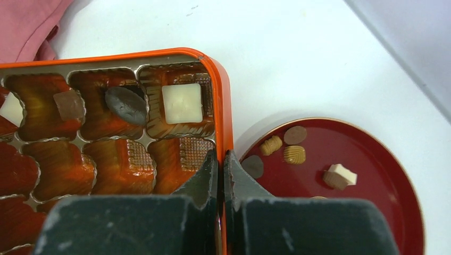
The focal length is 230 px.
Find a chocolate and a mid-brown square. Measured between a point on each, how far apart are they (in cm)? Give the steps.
Chocolate: pixel (182, 102), depth ≈ 14.9 cm
Mid-brown square: pixel (68, 104), depth ≈ 16.7 cm
Difference in the image plane ≈ 8.6 cm
Depth difference = 16.7 - 14.9 = 1.8 cm
Total distance = √(difference in the image plane² + depth difference²) = √(8.6² + 1.8²) = 8.8 cm
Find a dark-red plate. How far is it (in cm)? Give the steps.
Pixel: (372, 159)
Edge pixels: (264, 137), (419, 210)
Size in the image = √((419 - 264)² + (210 - 137)²) = 171 px
Physical size ≈ 25.6 cm
Distance from the camera = focal length × physical size / size in the image = 230 × 25.6 / 171 = 34.4 cm
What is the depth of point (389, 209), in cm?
35.4
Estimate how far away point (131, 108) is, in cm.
15.6
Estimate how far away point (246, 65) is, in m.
0.366
